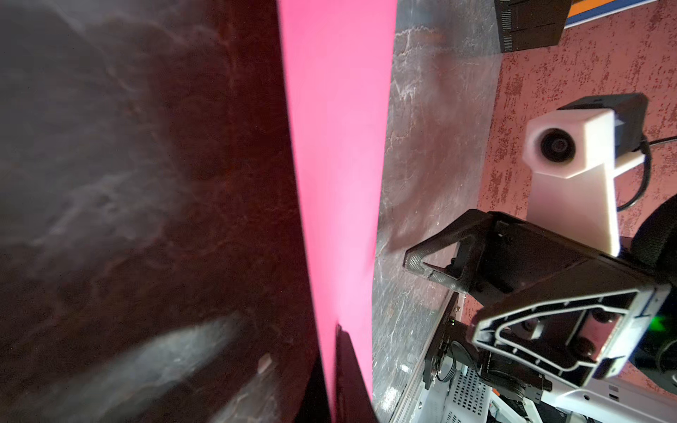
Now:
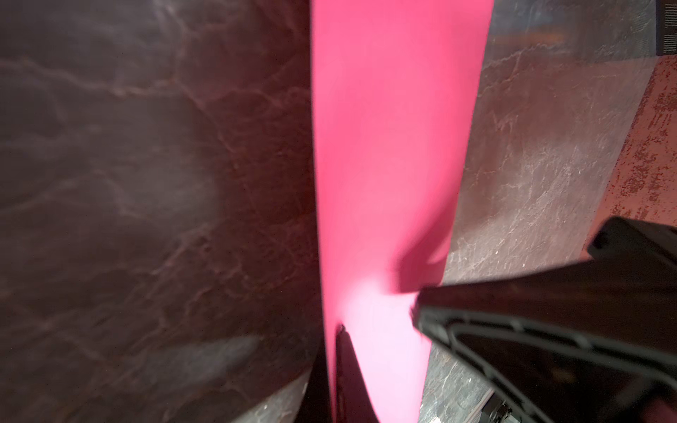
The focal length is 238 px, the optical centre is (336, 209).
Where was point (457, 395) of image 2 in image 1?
[403, 350]
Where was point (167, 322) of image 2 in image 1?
[62, 310]
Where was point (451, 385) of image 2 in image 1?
[397, 340]
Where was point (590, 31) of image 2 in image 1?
[456, 23]
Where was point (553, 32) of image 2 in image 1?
[431, 18]
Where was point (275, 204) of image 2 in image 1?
[192, 158]
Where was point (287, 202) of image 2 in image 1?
[206, 156]
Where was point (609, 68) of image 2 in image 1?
[473, 57]
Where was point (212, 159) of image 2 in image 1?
[99, 97]
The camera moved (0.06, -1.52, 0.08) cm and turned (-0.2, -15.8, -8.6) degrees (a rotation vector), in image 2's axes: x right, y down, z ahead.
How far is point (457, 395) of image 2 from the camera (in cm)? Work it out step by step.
Match in image 1: (403, 350)
Lens distortion: small, but non-square pixels can throw off triangulation
Estimated depth ≈ 23.7 cm
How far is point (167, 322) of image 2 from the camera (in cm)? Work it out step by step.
Match in image 1: (62, 310)
Lens distortion: small
Without the rotation = (62, 310) rotated by (0.2, 15.8, 8.6) degrees = (172, 258)
Parallax in y = 258 - 322 = -64 px
Pixels from centre = 258 - 209 = 49 px
Depth = (focal length × move down - pixels from centre × move ahead) / parallax = (238 × (-1.52) - 49 × 0.08) / (-64) = (-361.76 - 3.92) / (-64) = -365.68 / (-64) = 5.7 cm
